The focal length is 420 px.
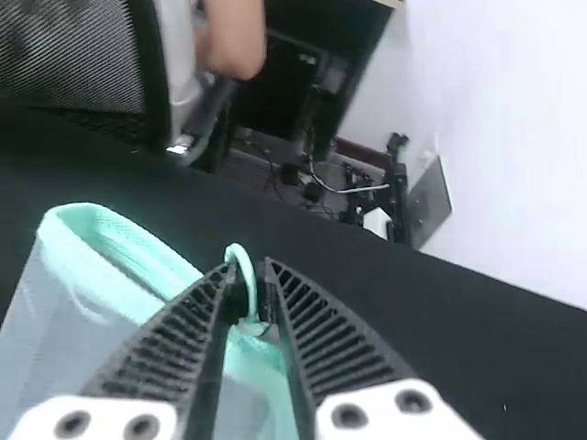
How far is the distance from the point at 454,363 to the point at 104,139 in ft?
1.442

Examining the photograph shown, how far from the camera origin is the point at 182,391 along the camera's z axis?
83 millimetres

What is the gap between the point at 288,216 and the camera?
47.4 cm

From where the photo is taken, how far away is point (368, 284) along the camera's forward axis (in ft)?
1.453

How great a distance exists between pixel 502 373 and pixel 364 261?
17.1 centimetres

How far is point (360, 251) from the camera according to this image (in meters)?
0.473

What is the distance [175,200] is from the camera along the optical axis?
1.446ft

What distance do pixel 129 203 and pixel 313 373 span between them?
1.219 feet

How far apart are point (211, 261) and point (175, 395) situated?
1.059 feet

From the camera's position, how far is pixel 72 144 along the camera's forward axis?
45.6 centimetres

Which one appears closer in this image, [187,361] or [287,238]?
[187,361]

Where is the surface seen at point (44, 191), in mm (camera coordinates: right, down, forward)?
(-234, -22, 402)

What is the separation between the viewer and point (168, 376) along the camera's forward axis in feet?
0.283

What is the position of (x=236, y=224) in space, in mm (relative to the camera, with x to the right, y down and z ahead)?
(-55, 10, 442)

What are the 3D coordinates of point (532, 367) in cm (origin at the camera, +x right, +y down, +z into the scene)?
(24.9, 15.6, 42.6)

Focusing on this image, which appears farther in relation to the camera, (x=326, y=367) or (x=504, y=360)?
(x=504, y=360)

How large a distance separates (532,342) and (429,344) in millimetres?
130

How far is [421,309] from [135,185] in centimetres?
32.8

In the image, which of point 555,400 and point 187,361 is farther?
point 555,400

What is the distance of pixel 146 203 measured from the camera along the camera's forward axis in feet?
1.396

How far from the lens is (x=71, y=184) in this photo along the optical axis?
417 millimetres
